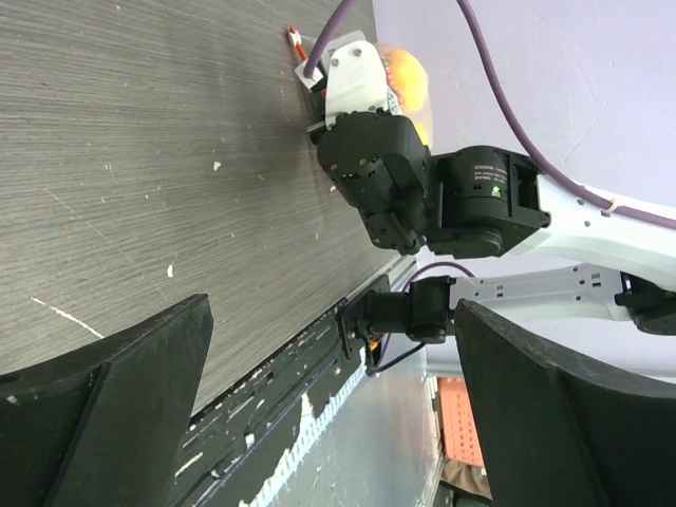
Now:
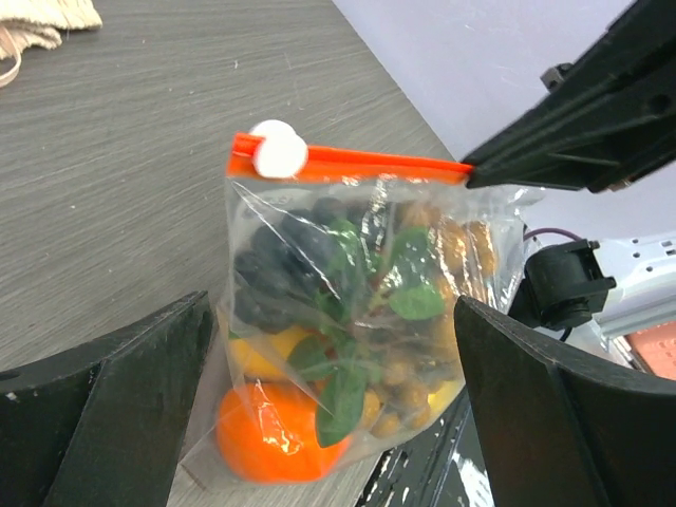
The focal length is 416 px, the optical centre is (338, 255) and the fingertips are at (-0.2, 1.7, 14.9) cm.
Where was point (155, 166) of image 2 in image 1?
[196, 24]
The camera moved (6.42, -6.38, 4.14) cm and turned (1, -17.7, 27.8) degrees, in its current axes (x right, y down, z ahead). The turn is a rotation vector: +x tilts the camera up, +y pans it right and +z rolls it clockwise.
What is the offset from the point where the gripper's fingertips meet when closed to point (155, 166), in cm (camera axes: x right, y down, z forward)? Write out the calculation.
In image 1: (196, 24)
Lens distortion: small
With the camera's turn undone = (196, 24) rotated by (-1, 17.7, -27.8) degrees = (246, 108)
Shift in x = 246 - 155 = 91 px
Pixels from centre = 246 - 338 = -92 px
Depth = (focal length * move right - pixels from centre * move ahead) / shift = (416 * 6.42 - (-92) * 4.14) / 91 = (2670.72 - (-380.88)) / 91 = 3051.6 / 91 = 33.5 cm
Right of the camera = (x - centre x) * depth / focal length = (155 - 338) * 33.5 / 416 = -14.7 cm
Down from the camera = (y - centre y) * depth / focal length = (166 - 255) * 33.5 / 416 = -7.2 cm
Offset = (right, down, depth) - fingertips = (-14.7, -7.2, 33.5) - (-0.2, 1.7, 14.9) = (-14.5, -8.9, 18.6) cm
If I closed now, would that point be between the fingertips? no
